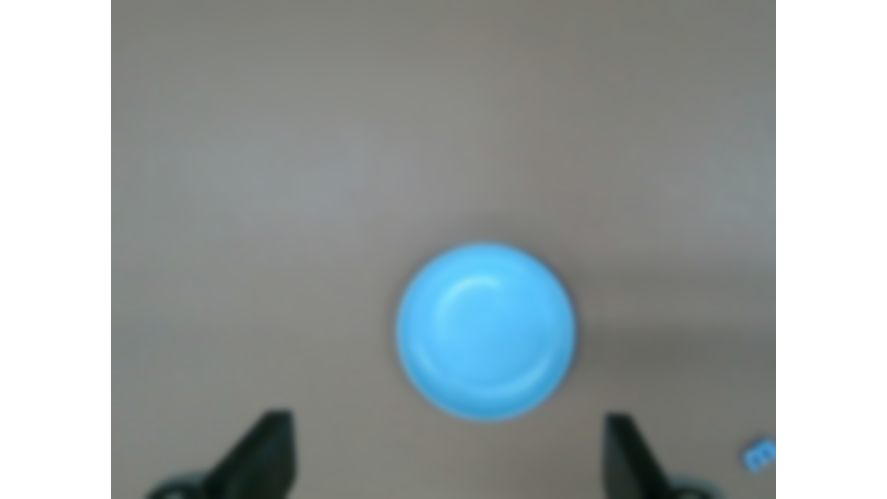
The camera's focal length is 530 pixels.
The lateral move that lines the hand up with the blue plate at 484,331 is 1.3 cm to the right.
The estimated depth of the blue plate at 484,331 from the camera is 61.1 cm.
